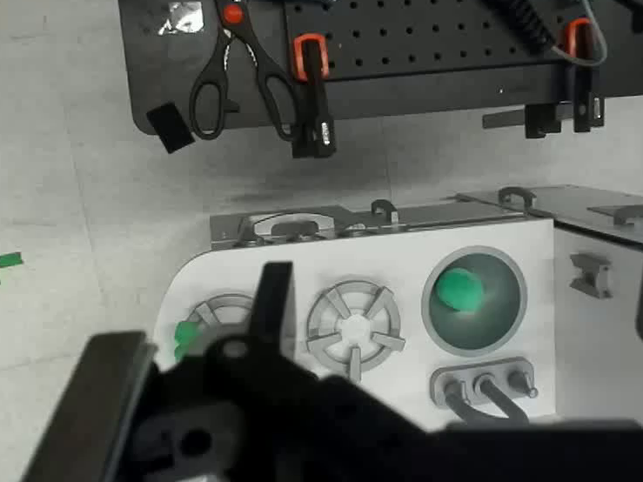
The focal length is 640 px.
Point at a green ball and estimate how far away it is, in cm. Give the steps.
Position in the image: (458, 288)
Edges: (438, 280), (483, 299)
Apparent span = sqrt((483 - 438)^2 + (299 - 280)^2) = 49 px
Real span: about 7.6 cm
Distance = focal length * real span / apparent span = 640 * 7.6 / 49 = 99.3 cm
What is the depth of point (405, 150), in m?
1.41
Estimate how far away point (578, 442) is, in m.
0.09
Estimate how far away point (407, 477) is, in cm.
7.7
